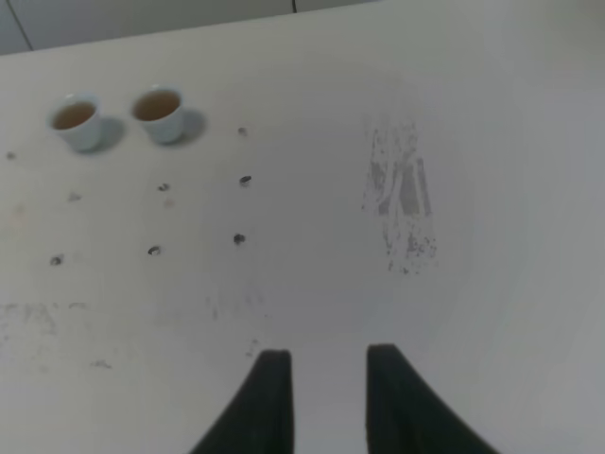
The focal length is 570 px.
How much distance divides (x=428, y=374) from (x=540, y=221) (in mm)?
161

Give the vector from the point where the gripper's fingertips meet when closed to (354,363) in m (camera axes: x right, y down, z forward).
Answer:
(0.032, 0.064, 0.281)

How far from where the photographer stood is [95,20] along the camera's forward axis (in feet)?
2.538

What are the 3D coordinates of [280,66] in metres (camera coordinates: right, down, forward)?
(-0.027, -0.179, 0.638)

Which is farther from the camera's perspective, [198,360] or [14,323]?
[14,323]

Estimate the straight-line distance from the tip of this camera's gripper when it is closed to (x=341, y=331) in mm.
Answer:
302

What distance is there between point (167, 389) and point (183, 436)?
3.8 cm

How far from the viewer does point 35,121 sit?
631 mm

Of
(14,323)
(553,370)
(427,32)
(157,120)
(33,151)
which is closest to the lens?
(553,370)

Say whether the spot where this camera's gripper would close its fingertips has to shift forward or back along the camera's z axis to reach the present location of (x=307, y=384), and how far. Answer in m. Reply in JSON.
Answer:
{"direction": "forward", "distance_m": 0.276}

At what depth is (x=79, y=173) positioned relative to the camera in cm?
56.7

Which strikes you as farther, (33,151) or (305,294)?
(33,151)

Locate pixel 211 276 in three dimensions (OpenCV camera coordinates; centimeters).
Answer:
(-7.6, 3.9, 46.6)

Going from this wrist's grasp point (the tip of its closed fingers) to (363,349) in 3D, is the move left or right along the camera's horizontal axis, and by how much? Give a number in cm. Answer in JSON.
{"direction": "right", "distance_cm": 3.9}

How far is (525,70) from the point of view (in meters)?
0.579

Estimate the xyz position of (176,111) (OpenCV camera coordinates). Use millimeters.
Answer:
(-121, -110, 541)

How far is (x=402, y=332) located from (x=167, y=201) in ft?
0.808

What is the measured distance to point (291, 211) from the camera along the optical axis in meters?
0.499

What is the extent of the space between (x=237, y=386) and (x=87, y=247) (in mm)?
199

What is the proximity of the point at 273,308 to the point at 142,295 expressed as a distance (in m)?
0.109

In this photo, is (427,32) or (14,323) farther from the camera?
(427,32)

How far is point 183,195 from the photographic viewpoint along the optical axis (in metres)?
0.529

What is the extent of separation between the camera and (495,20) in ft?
2.098

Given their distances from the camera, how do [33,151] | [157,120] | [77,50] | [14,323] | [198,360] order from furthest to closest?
[77,50] → [33,151] → [157,120] → [14,323] → [198,360]

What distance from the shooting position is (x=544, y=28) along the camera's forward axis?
618 mm

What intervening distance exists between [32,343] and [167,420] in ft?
0.443

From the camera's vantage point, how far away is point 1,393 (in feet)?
1.391
